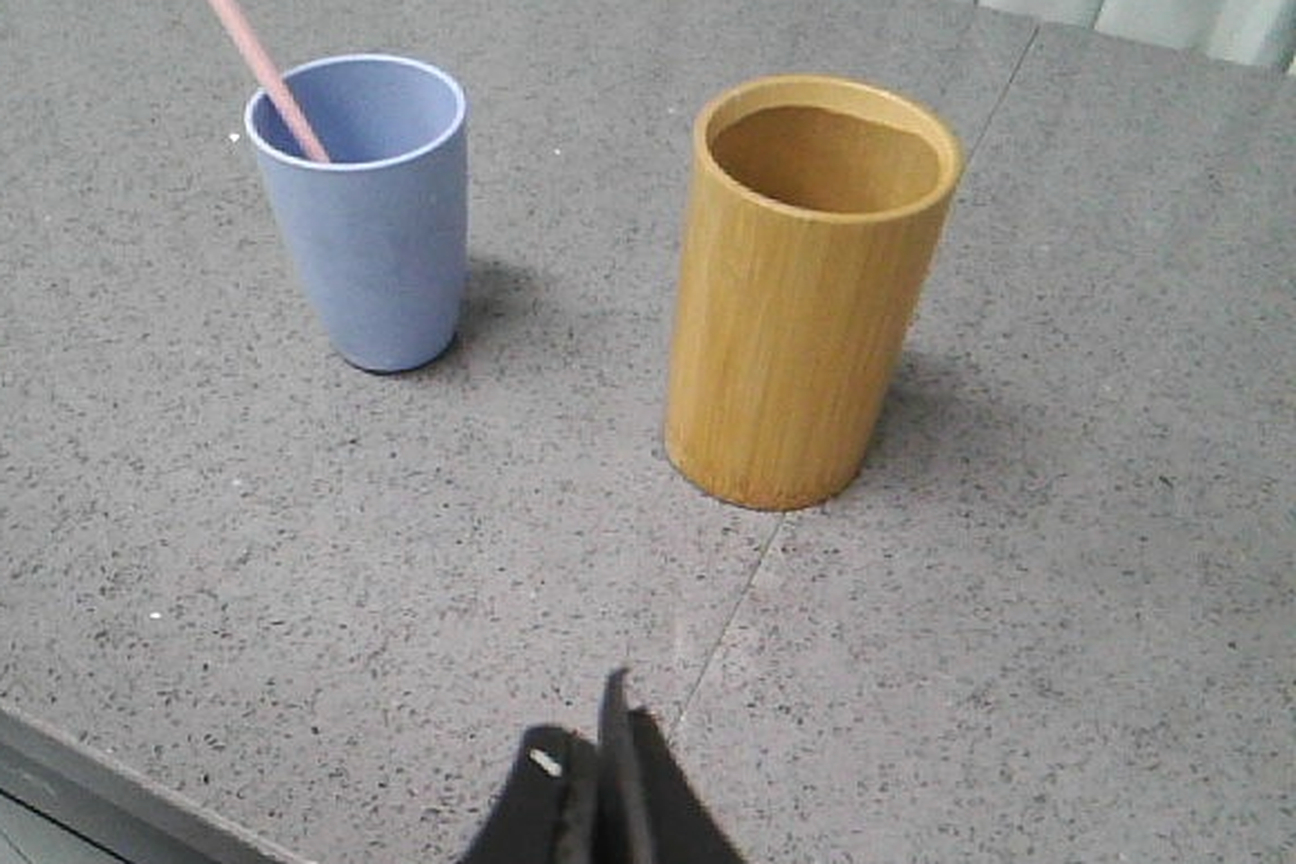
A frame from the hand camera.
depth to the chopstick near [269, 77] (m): 0.40
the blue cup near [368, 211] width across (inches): 3
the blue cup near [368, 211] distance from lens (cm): 39
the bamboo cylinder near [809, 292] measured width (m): 0.08
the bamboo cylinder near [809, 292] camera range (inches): 13
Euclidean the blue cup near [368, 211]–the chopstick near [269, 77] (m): 0.07
